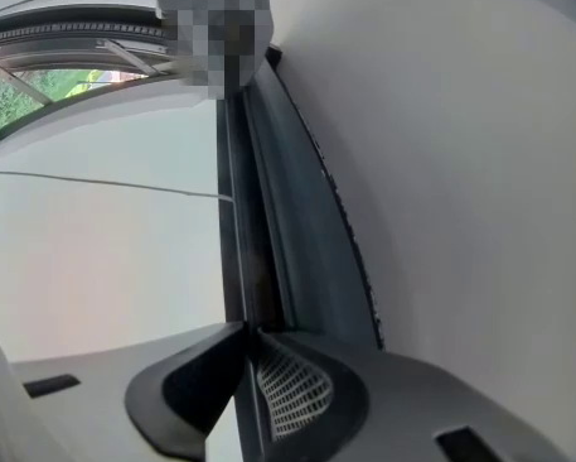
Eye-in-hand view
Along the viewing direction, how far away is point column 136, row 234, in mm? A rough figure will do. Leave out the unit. 202
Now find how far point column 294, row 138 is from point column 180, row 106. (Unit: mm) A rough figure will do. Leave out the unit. 333
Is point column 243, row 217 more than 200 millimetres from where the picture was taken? No
